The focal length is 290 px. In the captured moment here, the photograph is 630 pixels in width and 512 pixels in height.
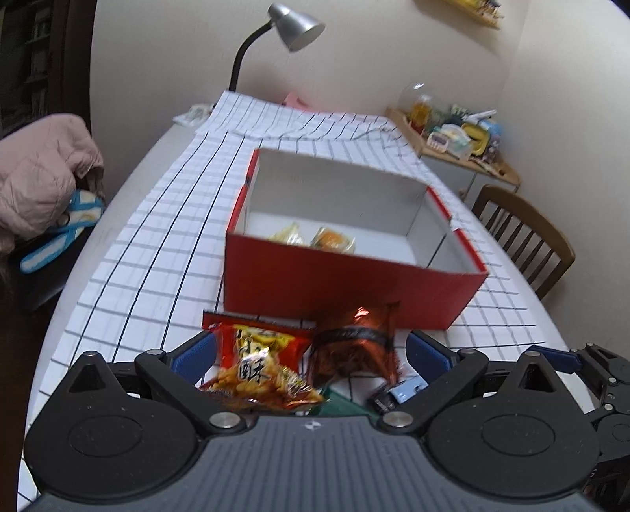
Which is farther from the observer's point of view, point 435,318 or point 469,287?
point 435,318

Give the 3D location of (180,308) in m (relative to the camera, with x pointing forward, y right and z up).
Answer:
(0.292, -0.141, -0.050)

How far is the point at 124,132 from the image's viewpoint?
3.095 feet

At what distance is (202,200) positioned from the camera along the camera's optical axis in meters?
0.450

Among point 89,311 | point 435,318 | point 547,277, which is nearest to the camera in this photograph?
point 89,311

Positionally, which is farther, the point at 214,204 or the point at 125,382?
the point at 214,204

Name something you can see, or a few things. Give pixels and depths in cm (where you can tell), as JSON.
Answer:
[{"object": "red-and-yellow snack bag", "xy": [256, 362], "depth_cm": 19.9}, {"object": "grey desk lamp", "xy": [295, 26], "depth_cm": 62.3}, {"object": "yellow packet", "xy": [289, 236]}, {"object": "pink jacket", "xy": [43, 173]}, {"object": "red box", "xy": [347, 284], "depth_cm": 27.3}, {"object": "wooden chair", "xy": [523, 236], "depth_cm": 96.1}]

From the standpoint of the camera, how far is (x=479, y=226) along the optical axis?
622 mm

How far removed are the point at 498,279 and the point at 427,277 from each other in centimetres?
31.4

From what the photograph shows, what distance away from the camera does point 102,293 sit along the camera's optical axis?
27.3 centimetres

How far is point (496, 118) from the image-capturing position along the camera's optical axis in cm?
112.8

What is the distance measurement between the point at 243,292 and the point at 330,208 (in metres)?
0.228

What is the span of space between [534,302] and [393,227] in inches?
12.74

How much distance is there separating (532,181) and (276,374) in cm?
133.8

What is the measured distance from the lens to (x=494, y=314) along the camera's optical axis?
397 mm

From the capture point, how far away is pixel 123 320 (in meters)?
0.259

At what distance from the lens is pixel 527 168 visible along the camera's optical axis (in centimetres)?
100.7

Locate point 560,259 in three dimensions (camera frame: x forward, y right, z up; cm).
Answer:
(82.2, 94.2, 0.9)
